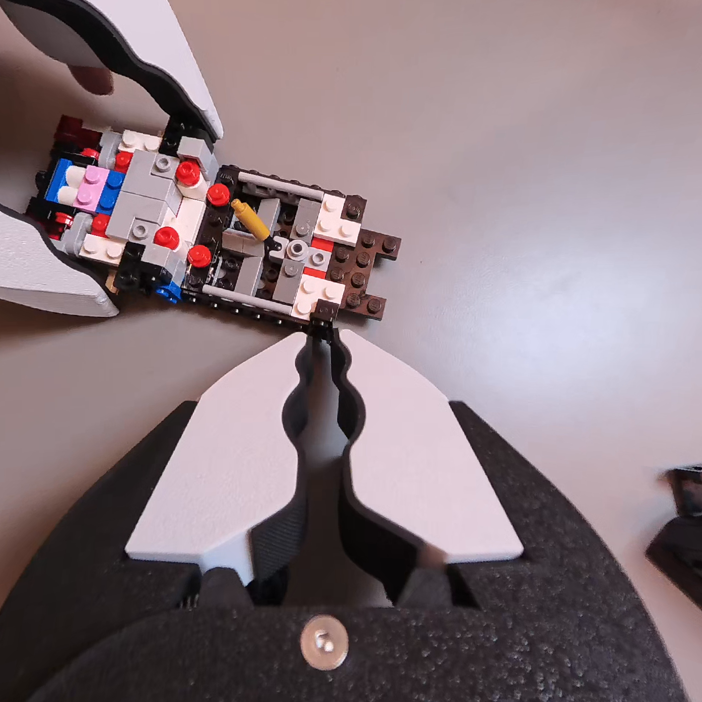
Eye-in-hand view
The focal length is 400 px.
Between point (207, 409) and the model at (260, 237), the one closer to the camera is point (207, 409).
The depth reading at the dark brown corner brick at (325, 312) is fourteen centimetres.
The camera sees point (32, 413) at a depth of fourteen centimetres.
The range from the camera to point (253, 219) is fourteen centimetres.
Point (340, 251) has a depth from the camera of fifteen centimetres.
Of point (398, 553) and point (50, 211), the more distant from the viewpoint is point (50, 211).
